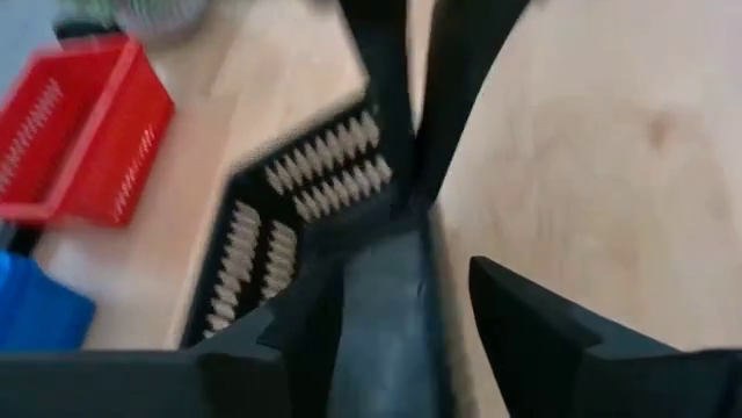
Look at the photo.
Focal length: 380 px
Question: Which direction, left or right, would you tug the red basket near (73, 91) to get it farther from the middle of the image?
Answer: left

Question: If the hand sits mid-frame, which side of it, right or left, has less room to spare because of the blue basket near (48, 312)?
Answer: left

